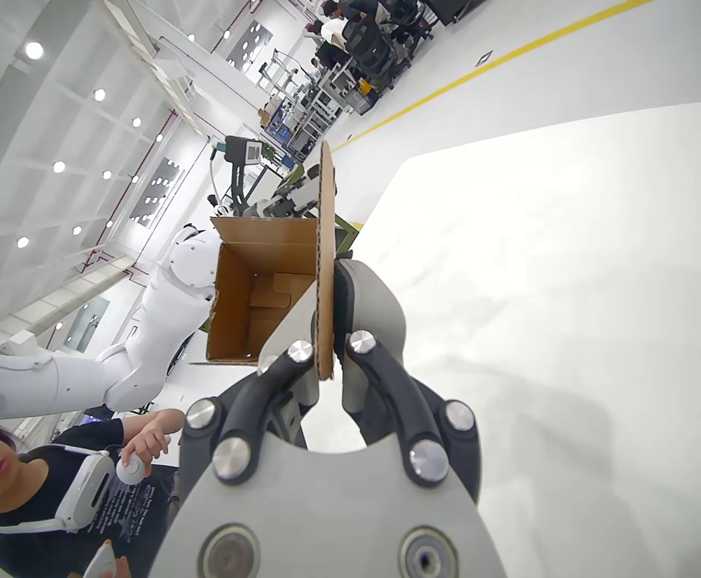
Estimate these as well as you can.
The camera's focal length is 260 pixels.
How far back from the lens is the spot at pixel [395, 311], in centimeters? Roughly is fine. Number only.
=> 10
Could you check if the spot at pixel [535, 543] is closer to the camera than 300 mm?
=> yes
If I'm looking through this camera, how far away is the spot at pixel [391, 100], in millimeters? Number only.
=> 3067
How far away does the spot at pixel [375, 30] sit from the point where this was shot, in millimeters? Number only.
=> 2751
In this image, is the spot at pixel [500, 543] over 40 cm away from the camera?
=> no
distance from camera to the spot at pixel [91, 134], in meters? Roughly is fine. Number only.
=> 4.09
